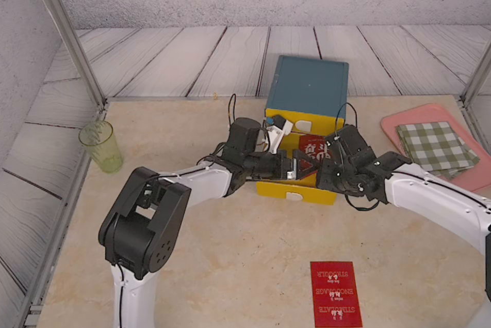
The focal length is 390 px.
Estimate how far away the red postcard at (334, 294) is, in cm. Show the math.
Physical size ≈ 10.3 cm
Edges: (311, 296), (358, 293)
Apparent size = √((358 − 311)² + (296 − 293)²) = 47 px
Distance from the camera = focal length × physical size / apparent size = 390 × 10.3 / 47 = 85.5 cm
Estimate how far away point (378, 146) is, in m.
1.12
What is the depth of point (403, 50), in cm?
114.8
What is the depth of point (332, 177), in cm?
79.7
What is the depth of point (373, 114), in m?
1.20
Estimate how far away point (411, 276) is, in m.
0.87
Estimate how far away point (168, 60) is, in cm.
116.2
